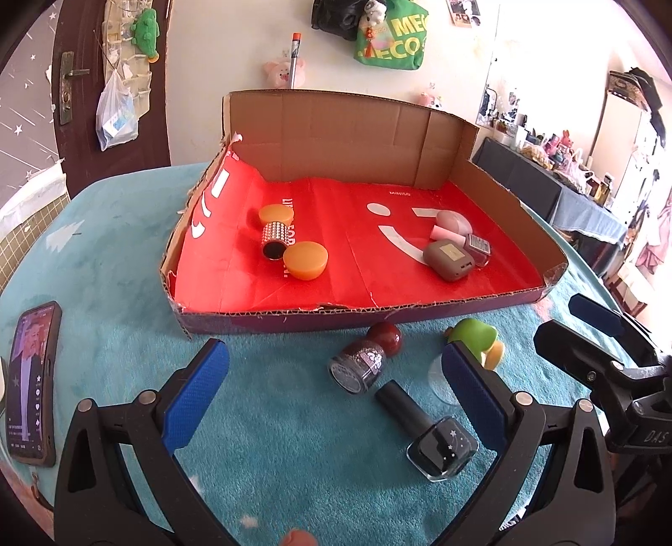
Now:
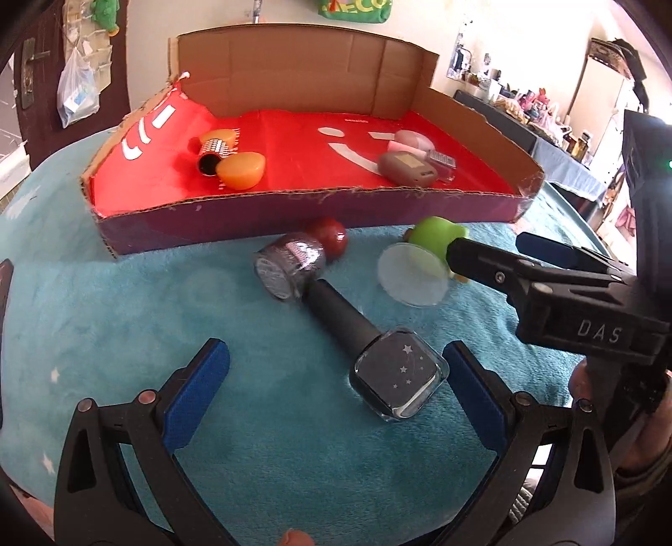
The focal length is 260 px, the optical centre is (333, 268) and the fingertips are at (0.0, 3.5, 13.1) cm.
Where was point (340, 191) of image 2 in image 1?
[402, 309]
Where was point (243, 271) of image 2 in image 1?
[317, 365]
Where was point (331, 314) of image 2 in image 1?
[397, 407]
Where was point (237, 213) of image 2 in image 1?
[315, 322]
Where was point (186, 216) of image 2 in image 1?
[271, 321]
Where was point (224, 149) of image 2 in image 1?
[287, 235]
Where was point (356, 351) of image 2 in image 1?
[417, 434]
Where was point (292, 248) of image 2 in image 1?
[364, 357]
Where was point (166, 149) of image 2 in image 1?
[227, 225]
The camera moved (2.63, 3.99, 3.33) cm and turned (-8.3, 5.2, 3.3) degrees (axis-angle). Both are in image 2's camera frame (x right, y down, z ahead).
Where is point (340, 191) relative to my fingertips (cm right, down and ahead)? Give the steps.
Same point in image 1: (402, 309)
Lens distortion: small
Corrected for the turn = (402, 309) rotated by (8.3, -5.2, -3.3) degrees = (378, 267)
Parallax in y = 267 − 191 = 76 px
Pixels from centre = 267 − 268 = -1 px
Depth = (focal length × move down − pixels from centre × move ahead) / parallax = (260 × 3.99 − (-1) × 3.33) / 76 = (1037.4 − (-3.33)) / 76 = 1040.73 / 76 = 13.7 cm
Right of the camera = (x − centre x) × depth / focal length = (340 − 333) × 13.7 / 260 = 0.4 cm
Down from the camera = (y − centre y) × depth / focal length = (191 − 268) × 13.7 / 260 = -4.1 cm
Offset = (right, down, depth) − fingertips = (0.4, -4.1, 13.7) − (0.0, 3.5, 13.1) = (0.4, -7.6, 0.6) cm
Would the fingertips close on that exact spot? no
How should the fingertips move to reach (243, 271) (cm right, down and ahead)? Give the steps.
Same point in image 1: (317, 365)
Lens distortion: small
Corrected for the turn = (317, 365) rotated by (8.3, -5.2, -3.3) degrees = (299, 326)
Parallax in x = 299 − 243 = 56 px
Pixels from centre = 299 − 333 = -34 px
Depth = (focal length × move right − pixels from centre × move ahead) / parallax = (260 × 2.63 − (-34) × 3.33) / 56 = (683.8 − (-113.22)) / 56 = 797.02 / 56 = 14.2 cm
Right of the camera ≈ -5.1 cm
Down from the camera ≈ 0.2 cm
Offset = (right, down, depth) − fingertips = (-5.1, 0.2, 14.2) − (0.0, 3.5, 13.1) = (-5.1, -3.3, 1.1) cm
Would the fingertips close on that exact spot? no
